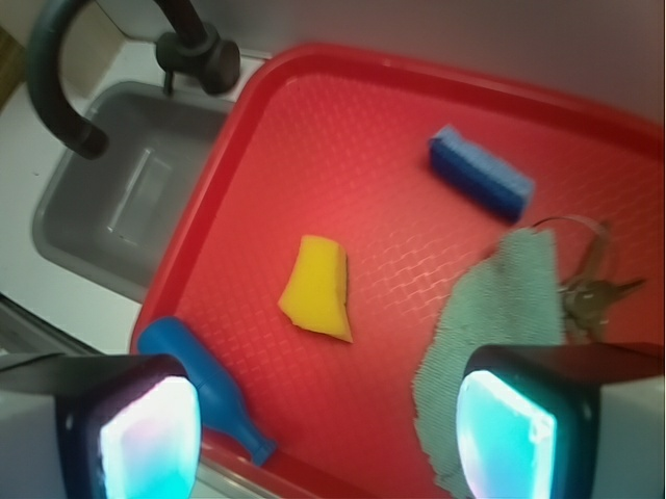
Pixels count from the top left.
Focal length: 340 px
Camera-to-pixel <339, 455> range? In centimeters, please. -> 21.2 centimeters from the camera.
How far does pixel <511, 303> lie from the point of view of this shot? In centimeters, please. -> Estimated at 19.4 centimeters.
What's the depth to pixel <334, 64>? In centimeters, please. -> 26.4 centimeters or so.
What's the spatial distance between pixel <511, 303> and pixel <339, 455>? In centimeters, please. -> Just about 14.0 centimeters.
